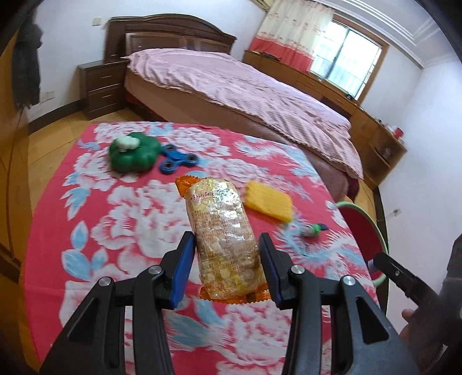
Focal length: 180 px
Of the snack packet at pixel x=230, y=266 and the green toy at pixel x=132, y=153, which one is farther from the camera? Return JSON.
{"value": "green toy"}
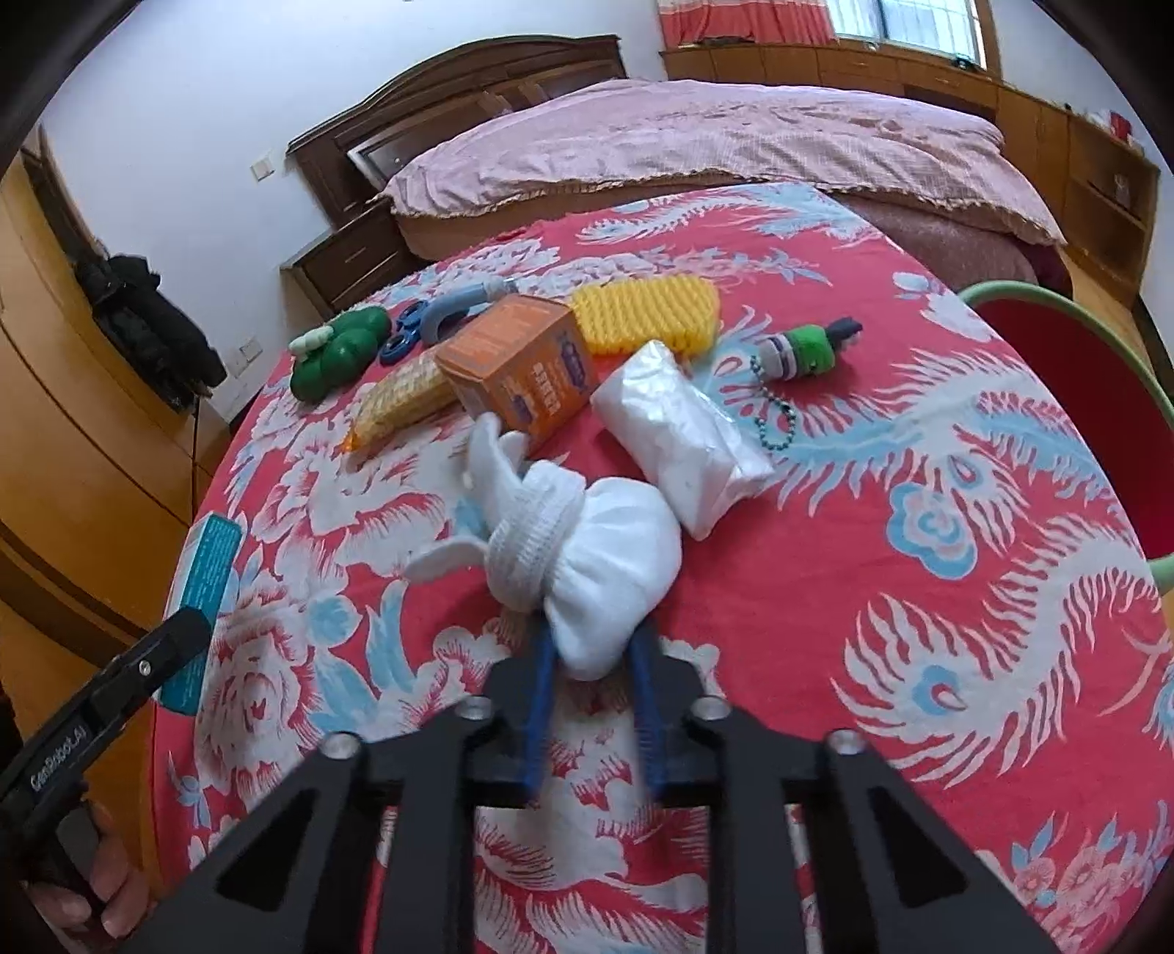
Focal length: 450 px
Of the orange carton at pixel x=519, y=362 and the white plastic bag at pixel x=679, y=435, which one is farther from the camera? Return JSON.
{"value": "orange carton"}
